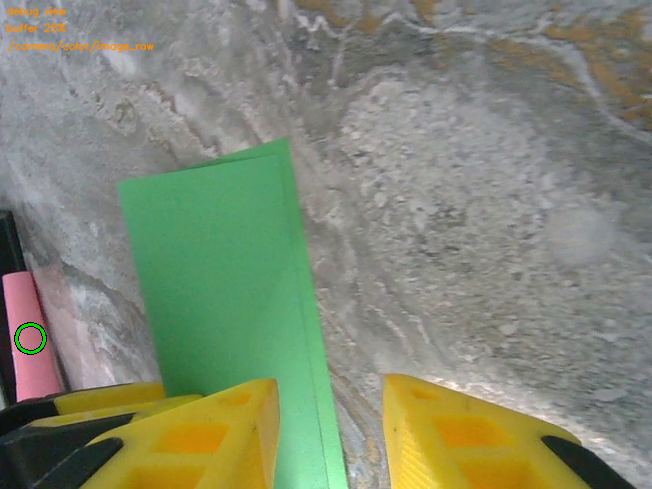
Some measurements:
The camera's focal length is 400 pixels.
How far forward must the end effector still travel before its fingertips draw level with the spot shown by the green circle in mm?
228

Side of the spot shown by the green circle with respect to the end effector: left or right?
left

